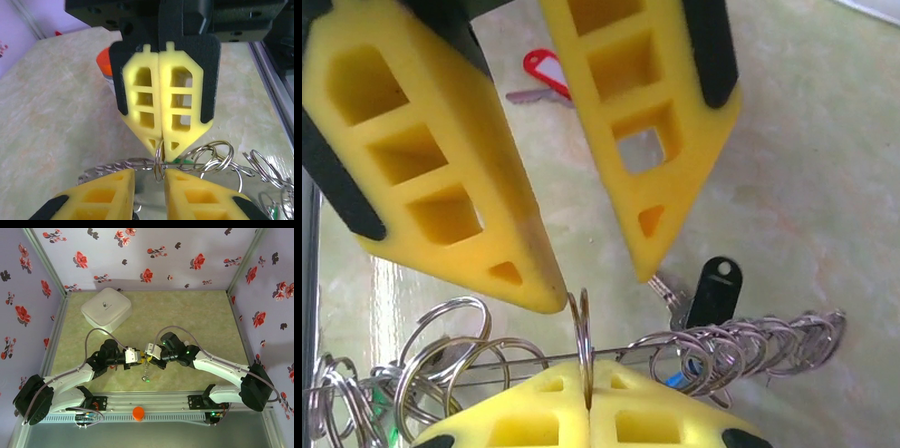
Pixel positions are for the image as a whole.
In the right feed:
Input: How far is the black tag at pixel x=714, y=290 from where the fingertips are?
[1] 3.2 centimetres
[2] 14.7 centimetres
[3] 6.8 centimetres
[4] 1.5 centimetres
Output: [2] 14.7 centimetres
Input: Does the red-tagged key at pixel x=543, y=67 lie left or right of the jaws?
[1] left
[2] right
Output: [1] left
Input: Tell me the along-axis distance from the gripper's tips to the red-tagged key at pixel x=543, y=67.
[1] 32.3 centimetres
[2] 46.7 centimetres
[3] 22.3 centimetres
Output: [3] 22.3 centimetres
